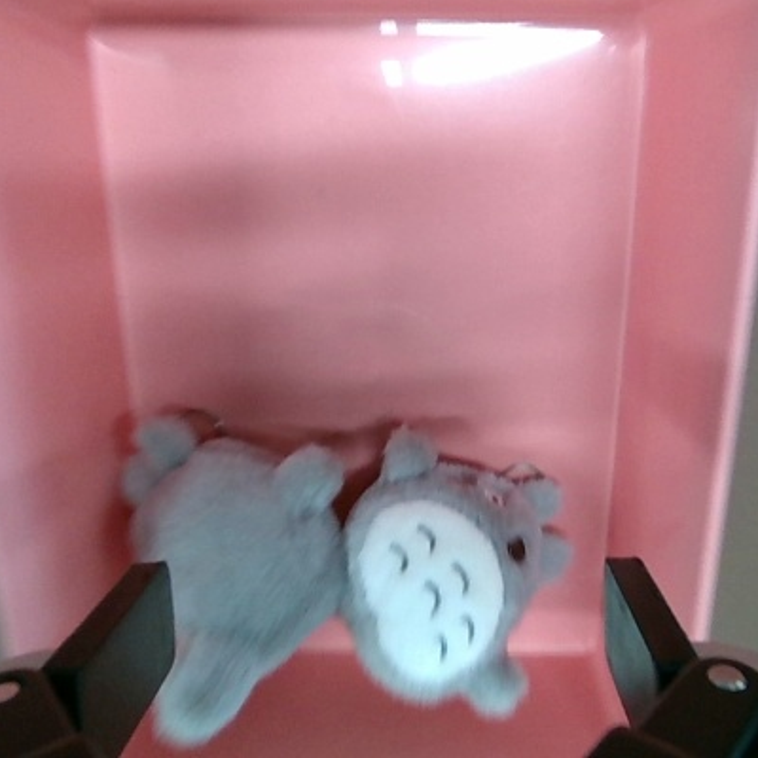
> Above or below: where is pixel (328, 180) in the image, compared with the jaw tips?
Above
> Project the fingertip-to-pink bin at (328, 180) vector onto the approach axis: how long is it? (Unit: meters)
0.146 meters
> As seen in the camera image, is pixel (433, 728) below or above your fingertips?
Below
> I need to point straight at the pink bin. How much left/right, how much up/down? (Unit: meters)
Left: 0.031 meters / up: 0.094 meters
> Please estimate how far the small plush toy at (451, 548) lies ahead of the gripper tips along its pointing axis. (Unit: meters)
0.113 meters
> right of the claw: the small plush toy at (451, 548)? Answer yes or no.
Yes
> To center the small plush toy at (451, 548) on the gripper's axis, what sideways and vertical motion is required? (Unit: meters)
Right: 0.018 meters / down: 0.047 meters
